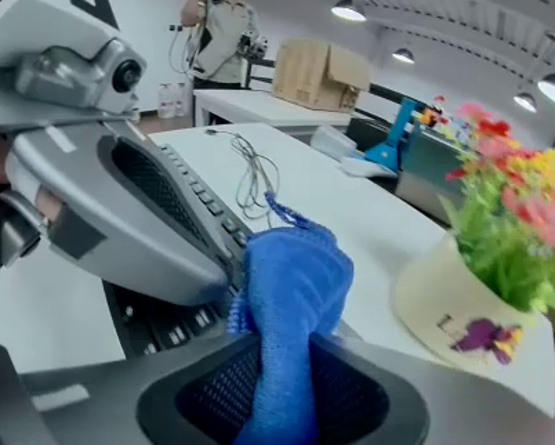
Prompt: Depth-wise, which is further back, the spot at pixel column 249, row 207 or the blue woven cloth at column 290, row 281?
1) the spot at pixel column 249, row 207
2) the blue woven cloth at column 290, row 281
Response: 1

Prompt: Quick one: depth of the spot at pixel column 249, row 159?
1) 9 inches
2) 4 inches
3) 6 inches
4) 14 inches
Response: 4

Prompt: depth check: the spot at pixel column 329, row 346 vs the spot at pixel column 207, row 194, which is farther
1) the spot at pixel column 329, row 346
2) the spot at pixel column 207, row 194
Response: 2

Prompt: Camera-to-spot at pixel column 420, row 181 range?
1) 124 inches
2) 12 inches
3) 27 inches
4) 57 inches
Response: 2

